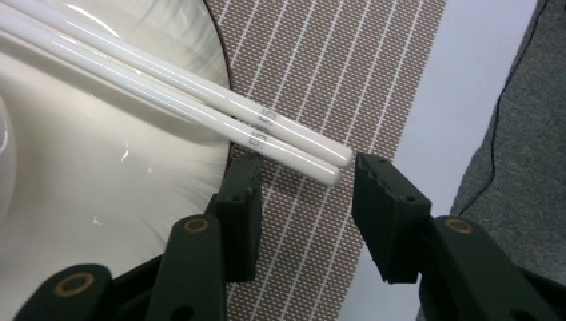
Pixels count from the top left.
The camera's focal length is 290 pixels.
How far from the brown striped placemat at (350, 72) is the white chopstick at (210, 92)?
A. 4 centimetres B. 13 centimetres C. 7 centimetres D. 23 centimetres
C
